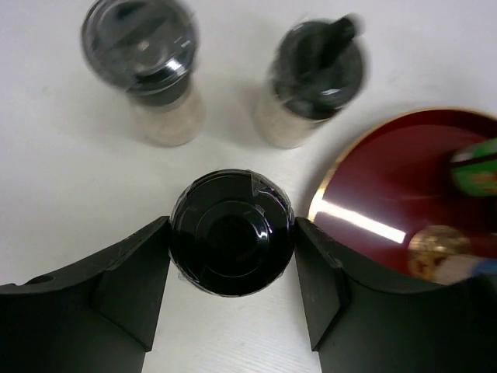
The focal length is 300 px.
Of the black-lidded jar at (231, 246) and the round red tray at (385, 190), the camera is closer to the black-lidded jar.
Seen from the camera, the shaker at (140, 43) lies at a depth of 16.1 cm.
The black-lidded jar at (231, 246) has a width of 5.4 cm.
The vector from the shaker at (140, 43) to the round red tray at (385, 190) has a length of 25.7 cm.
